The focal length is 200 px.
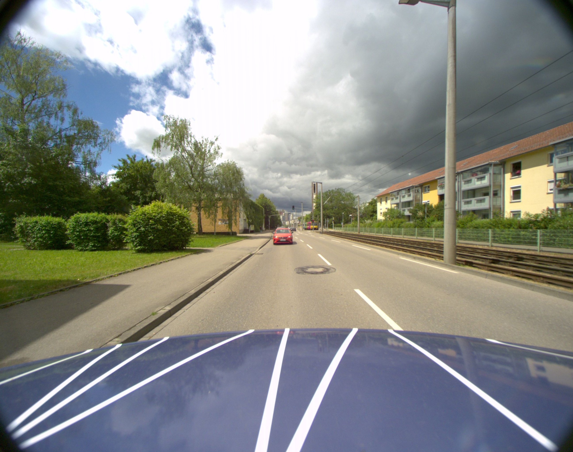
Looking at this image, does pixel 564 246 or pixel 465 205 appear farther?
pixel 465 205

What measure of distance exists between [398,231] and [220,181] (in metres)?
24.4

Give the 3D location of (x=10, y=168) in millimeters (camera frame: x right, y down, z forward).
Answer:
(-19818, -4299, 14412)

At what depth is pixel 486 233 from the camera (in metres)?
13.1

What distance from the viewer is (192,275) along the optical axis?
21.7 ft

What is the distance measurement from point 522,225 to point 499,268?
30.7 ft

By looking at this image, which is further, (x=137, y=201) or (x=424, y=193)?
(x=424, y=193)

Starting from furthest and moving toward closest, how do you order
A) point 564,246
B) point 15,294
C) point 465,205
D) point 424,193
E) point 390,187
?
point 390,187 → point 424,193 → point 465,205 → point 564,246 → point 15,294

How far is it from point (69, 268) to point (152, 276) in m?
3.44

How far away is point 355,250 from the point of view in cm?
1226

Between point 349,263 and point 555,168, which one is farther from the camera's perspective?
point 555,168

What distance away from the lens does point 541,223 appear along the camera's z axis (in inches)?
479

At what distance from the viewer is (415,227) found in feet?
79.3

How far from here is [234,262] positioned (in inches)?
359

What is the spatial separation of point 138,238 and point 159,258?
5.88 ft

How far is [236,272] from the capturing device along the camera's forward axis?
7681 millimetres

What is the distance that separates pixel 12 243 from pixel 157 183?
12.4 meters

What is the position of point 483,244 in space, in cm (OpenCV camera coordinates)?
(1438, 117, 1478)

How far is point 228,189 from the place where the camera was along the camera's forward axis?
25194mm

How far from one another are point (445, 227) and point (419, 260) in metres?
1.53

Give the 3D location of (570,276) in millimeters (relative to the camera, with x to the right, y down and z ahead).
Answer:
(8406, 1429, 5990)

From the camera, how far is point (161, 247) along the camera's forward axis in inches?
400

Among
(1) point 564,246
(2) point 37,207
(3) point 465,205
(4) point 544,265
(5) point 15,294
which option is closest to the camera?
(5) point 15,294
